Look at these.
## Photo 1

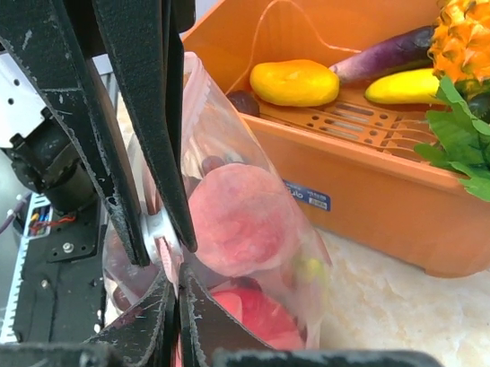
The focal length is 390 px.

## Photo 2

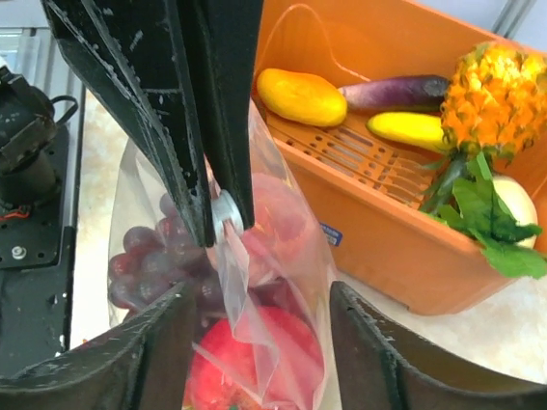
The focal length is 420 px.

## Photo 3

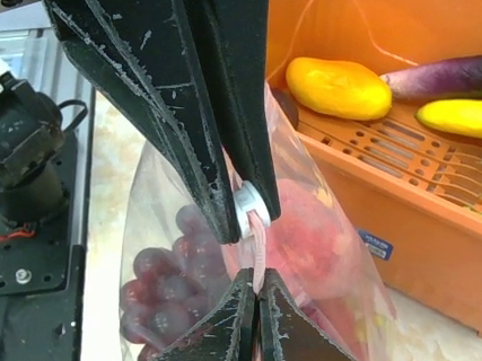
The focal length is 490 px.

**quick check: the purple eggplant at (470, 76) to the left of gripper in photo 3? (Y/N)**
N.

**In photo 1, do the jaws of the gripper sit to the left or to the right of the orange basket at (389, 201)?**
left

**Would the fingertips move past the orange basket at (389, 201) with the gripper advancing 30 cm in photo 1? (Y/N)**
Y.

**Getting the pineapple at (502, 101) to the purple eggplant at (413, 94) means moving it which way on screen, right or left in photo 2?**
left

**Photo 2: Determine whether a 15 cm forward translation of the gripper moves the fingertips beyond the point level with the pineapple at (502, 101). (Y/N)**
N.

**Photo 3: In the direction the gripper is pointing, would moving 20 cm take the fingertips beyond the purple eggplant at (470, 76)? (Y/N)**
N.

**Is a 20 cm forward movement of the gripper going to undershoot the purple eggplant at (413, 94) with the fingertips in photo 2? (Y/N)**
Y.

